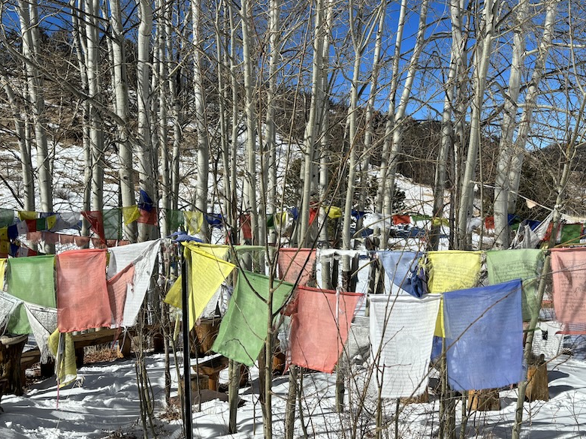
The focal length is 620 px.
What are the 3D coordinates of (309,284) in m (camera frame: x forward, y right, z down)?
(8.24, 0.22, 0.85)

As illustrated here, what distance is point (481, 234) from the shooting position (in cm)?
598

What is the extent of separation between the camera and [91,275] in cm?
579

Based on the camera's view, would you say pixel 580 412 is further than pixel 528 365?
Yes

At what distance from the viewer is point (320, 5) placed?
3.92 metres

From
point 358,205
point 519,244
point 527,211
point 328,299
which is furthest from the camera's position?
point 527,211

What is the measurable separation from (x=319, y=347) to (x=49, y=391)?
5.56 m

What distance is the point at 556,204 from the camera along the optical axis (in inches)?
200

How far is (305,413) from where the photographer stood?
8186mm

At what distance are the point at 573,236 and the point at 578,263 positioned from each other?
288 inches

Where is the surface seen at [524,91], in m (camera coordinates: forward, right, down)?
(7.15, 2.76, -1.53)

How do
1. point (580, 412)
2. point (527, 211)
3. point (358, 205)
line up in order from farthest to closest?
point (527, 211)
point (358, 205)
point (580, 412)

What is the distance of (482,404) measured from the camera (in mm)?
7073

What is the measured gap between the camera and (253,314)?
196 inches

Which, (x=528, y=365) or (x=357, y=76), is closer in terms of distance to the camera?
(x=528, y=365)

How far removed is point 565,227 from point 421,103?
17.4 feet

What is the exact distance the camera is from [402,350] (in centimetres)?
468

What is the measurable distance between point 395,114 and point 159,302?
14.3 ft

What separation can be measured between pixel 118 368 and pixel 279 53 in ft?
23.3

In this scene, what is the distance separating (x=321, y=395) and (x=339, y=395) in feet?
5.01

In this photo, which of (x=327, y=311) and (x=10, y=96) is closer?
(x=327, y=311)

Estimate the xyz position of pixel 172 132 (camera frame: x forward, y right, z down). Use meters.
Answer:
(13.31, -2.57, -1.88)

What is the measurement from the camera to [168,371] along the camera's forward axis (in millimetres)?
7807
